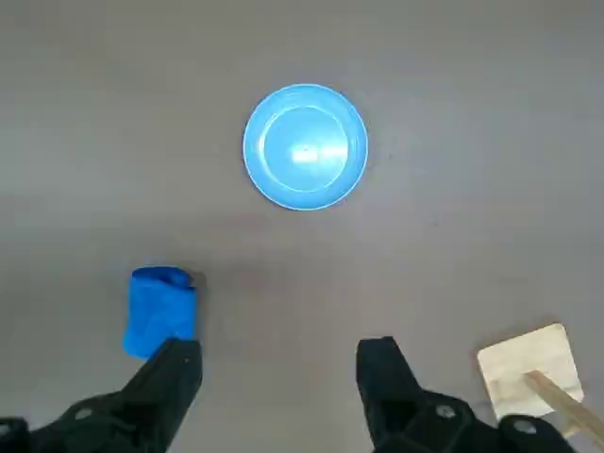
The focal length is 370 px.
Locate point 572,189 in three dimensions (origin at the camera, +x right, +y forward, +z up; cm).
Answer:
(45.3, 61.2, 7.0)

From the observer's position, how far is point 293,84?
58.7cm

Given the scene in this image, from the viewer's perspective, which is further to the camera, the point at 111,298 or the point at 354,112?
the point at 111,298

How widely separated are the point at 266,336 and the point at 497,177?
0.48 metres

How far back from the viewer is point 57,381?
65.4cm

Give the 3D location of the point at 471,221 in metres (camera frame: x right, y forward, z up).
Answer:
(0.283, 0.619, 0.016)

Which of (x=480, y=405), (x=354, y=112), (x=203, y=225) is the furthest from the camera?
(x=480, y=405)

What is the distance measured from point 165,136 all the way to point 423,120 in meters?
0.42

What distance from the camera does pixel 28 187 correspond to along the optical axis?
0.61 m

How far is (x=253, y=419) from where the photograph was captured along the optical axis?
2.180 feet

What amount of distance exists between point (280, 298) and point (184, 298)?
0.524ft

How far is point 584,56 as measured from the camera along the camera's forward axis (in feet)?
1.91

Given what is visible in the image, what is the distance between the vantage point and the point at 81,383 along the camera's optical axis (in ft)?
2.15

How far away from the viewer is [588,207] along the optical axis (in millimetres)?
616

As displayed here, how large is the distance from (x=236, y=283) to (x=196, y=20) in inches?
16.99

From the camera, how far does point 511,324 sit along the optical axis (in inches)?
25.33

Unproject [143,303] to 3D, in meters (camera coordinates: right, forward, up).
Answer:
(-0.263, 0.594, -0.119)

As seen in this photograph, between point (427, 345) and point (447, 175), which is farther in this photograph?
point (427, 345)

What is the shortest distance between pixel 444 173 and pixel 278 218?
0.29 m

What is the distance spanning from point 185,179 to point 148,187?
6.4 cm

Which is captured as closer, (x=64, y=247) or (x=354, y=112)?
(x=354, y=112)

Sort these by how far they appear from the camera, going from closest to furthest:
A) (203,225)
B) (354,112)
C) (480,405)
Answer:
(354,112) → (203,225) → (480,405)

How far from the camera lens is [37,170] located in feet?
1.98
